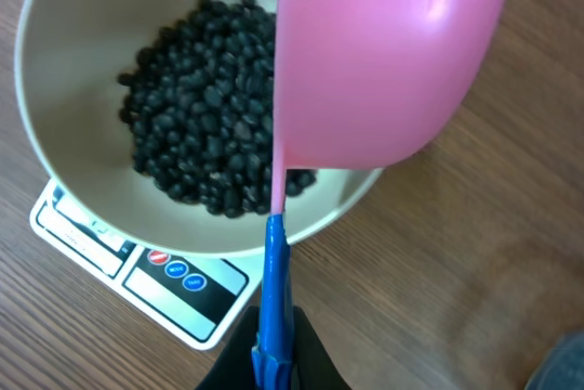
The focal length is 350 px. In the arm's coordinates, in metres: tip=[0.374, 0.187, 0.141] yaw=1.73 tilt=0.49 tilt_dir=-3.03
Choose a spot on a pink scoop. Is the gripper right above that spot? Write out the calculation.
Pink scoop: pixel (367, 80)
Spot straight below the gripper: (271, 257)
Offset right in the picture ≈ 0.020 m
Offset up in the picture ≈ 0.059 m
Picture right, in the arm's axes = (cos(yaw), sin(yaw)) = (cos(1.73), sin(1.73)) = (-0.159, 0.987)
Picture up, in the arm's axes = (-sin(yaw), cos(yaw)) = (-0.987, -0.159)
Move = offset right · picture right + offset up · picture up = 0.020 · (-0.159, 0.987) + 0.059 · (-0.987, -0.159) = (-0.061, 0.010) m
Target = tip + move = (0.374, 0.187) + (-0.061, 0.010) = (0.313, 0.197) m
Distance to move = √((-0.061)² + 0.010²) = 0.062 m
Lined up (within 0.02 m)? 0.062 ≥ 0.02, so no
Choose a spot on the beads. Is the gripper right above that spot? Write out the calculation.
Beads: pixel (203, 119)
Spot straight below the gripper: (271, 257)
Offset right in the picture ≈ -0.037 m
Offset up in the picture ≈ 0.080 m
Picture right, in the arm's axes = (cos(yaw), sin(yaw)) = (cos(1.73), sin(1.73)) = (-0.159, 0.987)
Picture up, in the arm's axes = (-sin(yaw), cos(yaw)) = (-0.987, -0.159)
Move = offset right · picture right + offset up · picture up = -0.037 · (-0.159, 0.987) + 0.080 · (-0.987, -0.159) = (-0.073, -0.049) m
Target = tip + move = (0.374, 0.187) + (-0.073, -0.049) = (0.301, 0.138) m
Distance to move = √((-0.073)² + (-0.049)²) = 0.088 m
Lined up (within 0.02 m)? 0.088 ≥ 0.02, so no
